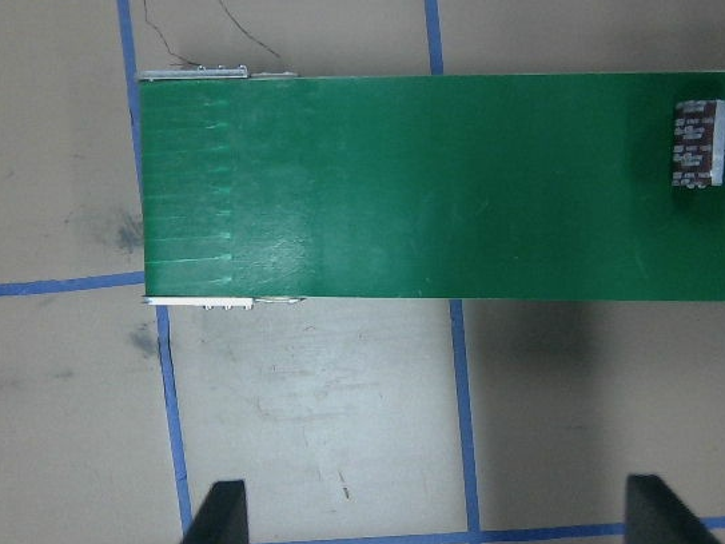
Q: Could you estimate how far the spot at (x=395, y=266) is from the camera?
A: About 16.6 in.
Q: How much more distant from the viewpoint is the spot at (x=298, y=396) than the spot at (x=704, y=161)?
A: About 5.0 in.
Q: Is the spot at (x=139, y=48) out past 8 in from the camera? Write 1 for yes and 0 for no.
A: 1
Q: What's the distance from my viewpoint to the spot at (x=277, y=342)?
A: About 20.1 in.
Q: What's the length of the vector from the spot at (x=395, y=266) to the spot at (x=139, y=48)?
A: About 10.9 in.
